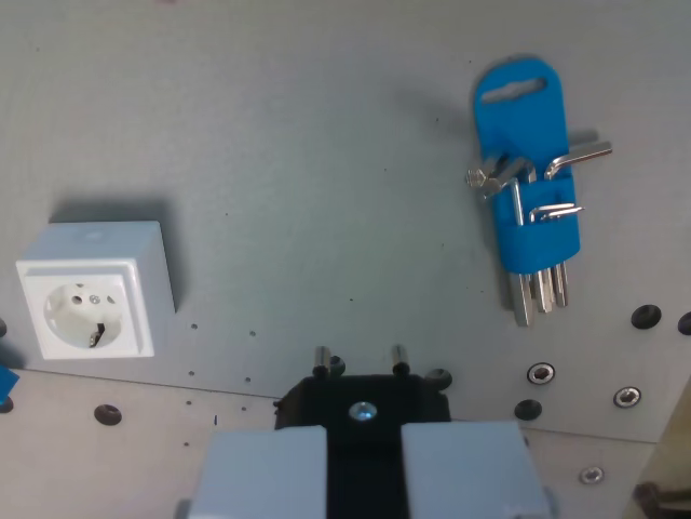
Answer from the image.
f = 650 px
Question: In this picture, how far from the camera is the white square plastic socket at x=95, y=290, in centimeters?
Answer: It's 34.9 centimeters away.

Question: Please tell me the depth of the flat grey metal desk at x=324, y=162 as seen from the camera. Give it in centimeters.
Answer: About 34.9 centimeters from the camera.

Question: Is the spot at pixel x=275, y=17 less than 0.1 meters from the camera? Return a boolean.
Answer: false

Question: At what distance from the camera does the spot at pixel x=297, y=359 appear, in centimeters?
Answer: Maybe 41.3 centimeters.

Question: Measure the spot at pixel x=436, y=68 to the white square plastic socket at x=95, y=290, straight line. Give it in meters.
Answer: Approximately 0.211 meters.

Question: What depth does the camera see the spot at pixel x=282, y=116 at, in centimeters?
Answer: Roughly 33.7 centimeters from the viewpoint.

